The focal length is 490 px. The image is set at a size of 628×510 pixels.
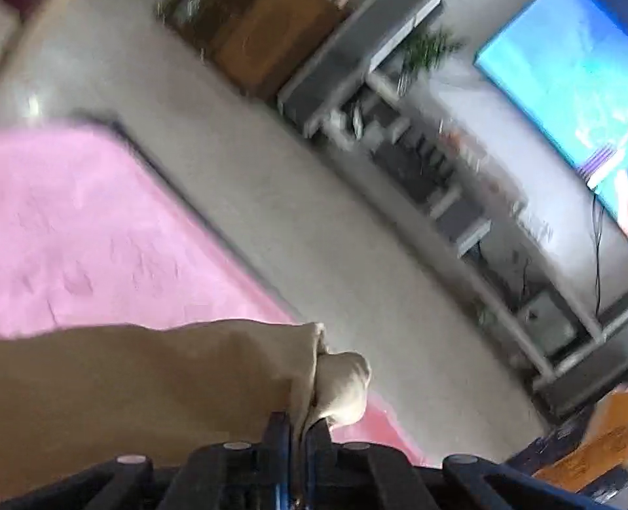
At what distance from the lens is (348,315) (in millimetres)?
1560

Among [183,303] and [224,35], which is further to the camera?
[224,35]

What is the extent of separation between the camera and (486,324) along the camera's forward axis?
2301 millimetres

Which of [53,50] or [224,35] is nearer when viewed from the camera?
[53,50]

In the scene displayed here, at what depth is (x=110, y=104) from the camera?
149.8 centimetres

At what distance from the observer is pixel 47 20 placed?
1.366 ft

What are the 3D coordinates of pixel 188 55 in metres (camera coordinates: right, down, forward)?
(-0.618, -1.023, 2.247)

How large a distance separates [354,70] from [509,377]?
163.6 cm

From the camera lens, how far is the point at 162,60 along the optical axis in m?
2.005

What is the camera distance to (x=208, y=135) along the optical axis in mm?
1782

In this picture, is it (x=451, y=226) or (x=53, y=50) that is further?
(x=451, y=226)

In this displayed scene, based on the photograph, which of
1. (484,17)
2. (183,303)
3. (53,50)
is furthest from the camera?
(484,17)

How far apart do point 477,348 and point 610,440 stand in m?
1.812

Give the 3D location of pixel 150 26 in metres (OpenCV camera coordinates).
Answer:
(-0.828, -1.206, 2.212)

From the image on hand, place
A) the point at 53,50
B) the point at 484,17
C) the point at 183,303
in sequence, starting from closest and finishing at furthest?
the point at 183,303
the point at 53,50
the point at 484,17

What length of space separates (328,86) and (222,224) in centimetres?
114.4

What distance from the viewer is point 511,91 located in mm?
2074

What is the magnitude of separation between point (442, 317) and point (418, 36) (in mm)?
1340

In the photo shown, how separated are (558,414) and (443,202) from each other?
1.225 metres

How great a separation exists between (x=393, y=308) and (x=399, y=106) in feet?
3.153

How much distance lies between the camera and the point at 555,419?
7.054 ft

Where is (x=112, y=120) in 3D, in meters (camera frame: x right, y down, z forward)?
(-0.645, -0.450, 1.438)

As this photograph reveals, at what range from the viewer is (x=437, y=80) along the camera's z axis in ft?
7.289
